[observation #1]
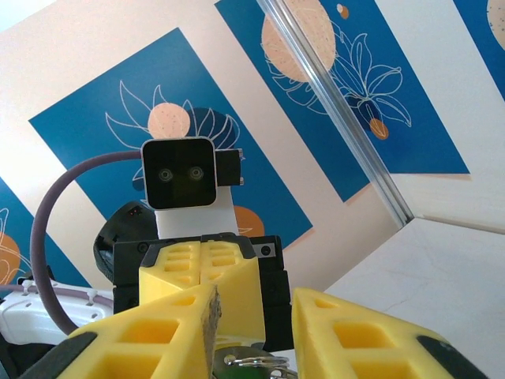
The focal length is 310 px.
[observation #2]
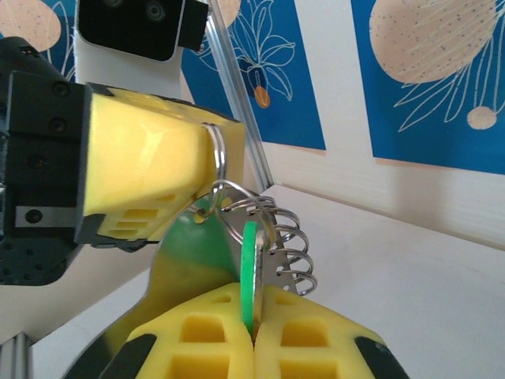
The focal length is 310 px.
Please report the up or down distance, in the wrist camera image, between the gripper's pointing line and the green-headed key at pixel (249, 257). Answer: In the gripper frame, the vertical correction needed to align with the green-headed key at pixel (249, 257) is 2.8cm up.
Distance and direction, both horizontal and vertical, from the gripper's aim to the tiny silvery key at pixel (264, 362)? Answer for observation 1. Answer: In the wrist camera view, aligning the jaws with the tiny silvery key at pixel (264, 362) takes a move of 0.4cm to the right and 3.1cm down.
